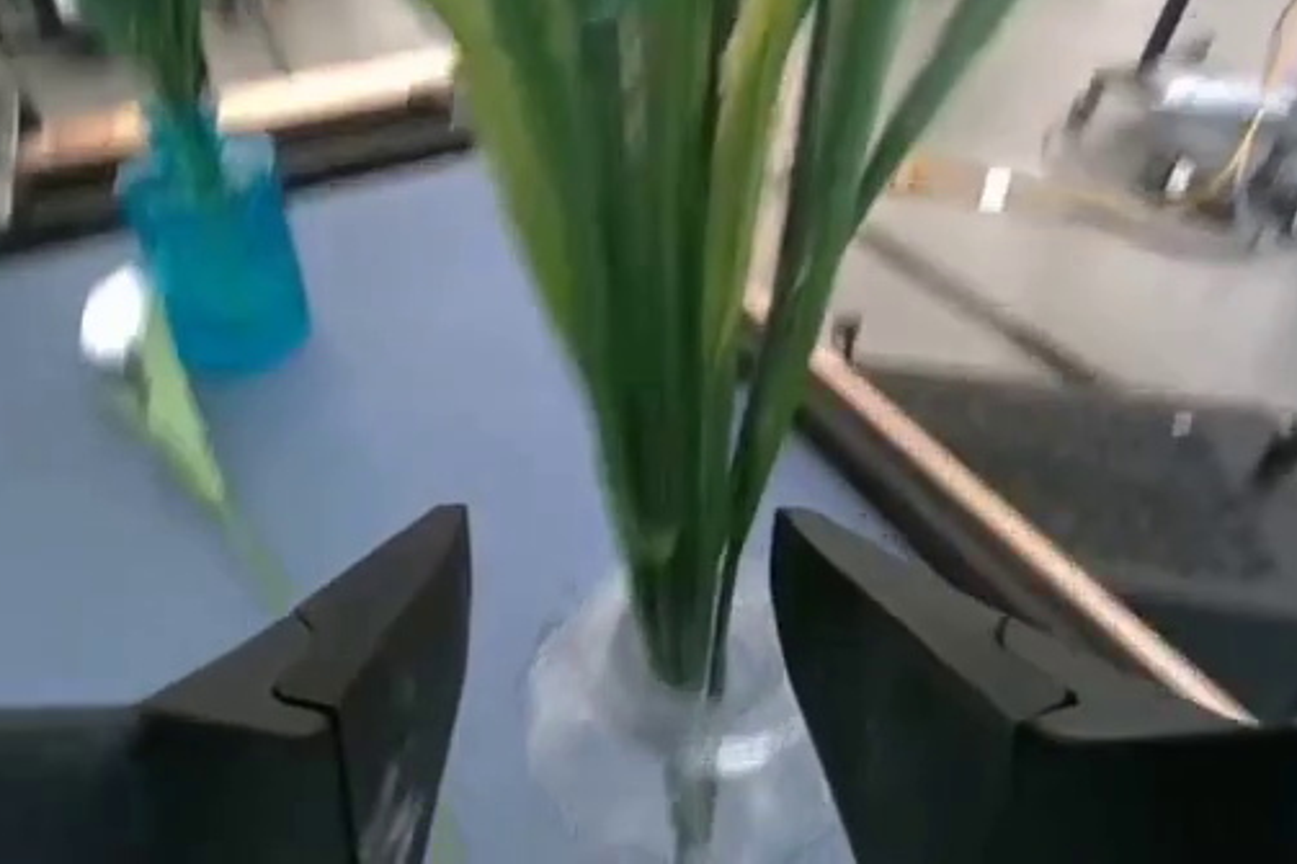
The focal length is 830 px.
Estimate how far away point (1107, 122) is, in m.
2.69
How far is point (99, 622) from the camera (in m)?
0.27
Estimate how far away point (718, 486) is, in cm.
10.3
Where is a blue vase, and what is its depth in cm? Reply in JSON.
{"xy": [202, 194], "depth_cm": 32.4}
